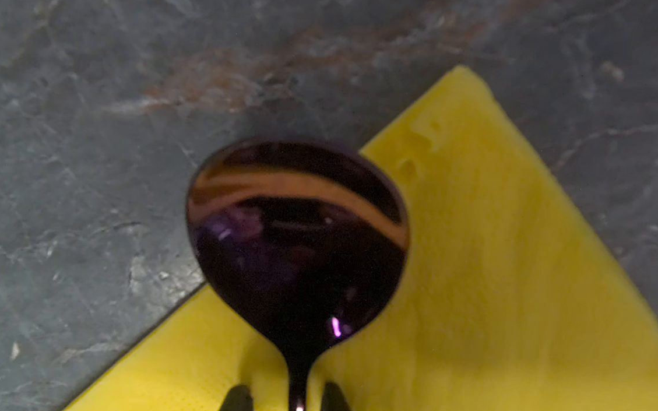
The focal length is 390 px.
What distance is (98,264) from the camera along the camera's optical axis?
0.09 m

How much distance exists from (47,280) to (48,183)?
0.03 metres

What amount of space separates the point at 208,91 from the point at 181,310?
1.94 inches

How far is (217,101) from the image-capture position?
0.246ft

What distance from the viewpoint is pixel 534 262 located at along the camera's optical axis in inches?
3.24

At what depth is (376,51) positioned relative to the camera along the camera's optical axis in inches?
2.78

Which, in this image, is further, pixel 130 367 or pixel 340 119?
pixel 130 367

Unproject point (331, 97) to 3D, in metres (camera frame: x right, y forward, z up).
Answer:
(0.000, 0.074, 0.019)

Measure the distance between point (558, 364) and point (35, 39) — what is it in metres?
0.13

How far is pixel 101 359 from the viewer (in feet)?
0.33

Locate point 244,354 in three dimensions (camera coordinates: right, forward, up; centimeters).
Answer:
(-2.1, 9.5, -3.4)

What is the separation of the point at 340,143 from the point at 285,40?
21 millimetres

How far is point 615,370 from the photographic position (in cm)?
9.1

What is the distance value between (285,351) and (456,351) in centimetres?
3.7

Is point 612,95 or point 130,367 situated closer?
point 612,95

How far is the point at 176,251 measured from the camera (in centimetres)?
8.8

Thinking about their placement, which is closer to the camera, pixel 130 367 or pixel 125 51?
pixel 125 51

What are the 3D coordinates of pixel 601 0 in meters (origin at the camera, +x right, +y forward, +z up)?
(0.043, 0.067, 0.031)

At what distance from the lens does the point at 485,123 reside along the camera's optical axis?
0.07m

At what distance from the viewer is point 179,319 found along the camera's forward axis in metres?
0.09

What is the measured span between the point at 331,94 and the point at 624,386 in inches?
3.34
